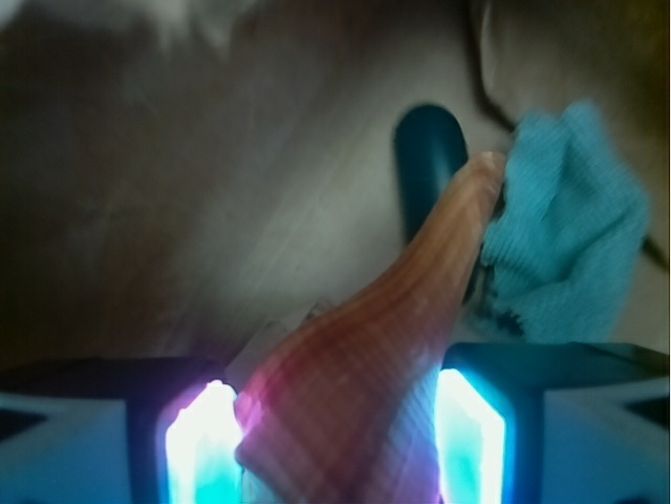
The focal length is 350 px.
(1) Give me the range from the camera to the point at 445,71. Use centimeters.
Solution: ~12.6 centimeters.
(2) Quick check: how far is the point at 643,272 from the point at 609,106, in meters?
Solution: ~0.069 meters.
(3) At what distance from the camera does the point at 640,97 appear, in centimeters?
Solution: ~12.6 centimeters.
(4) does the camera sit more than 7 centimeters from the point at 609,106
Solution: Yes.
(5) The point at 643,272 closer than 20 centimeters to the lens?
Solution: Yes.
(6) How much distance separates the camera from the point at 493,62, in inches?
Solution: ~4.7 inches.
